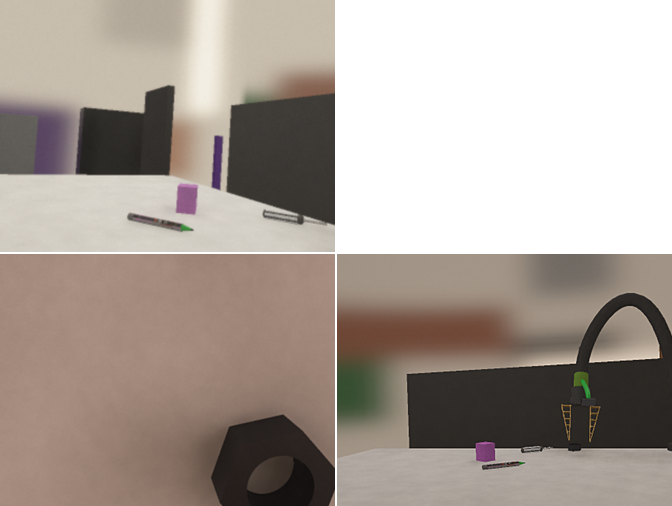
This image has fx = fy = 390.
How far into the scene is the spot at <119, 502>, counting from the camera in cm? -> 16.0cm
If you measured straight from the spot at <131, 410> to the nut @ <285, 502> with a ruler, what would you get in cm? -> 6.9cm
Checking: how far is the nut @ <285, 502> from my camera right now in cm? -> 15.2cm
Depth reading at the spot at <92, 410> in cm? -> 15.2cm
What distance separates the spot at <17, 352> from the camera in cm? -> 14.6cm
Depth to the spot at <70, 315>, please. In cm, please. -> 14.4cm
Give the depth of the spot at <131, 410> relative to the camera. In cm, please. -> 15.2cm
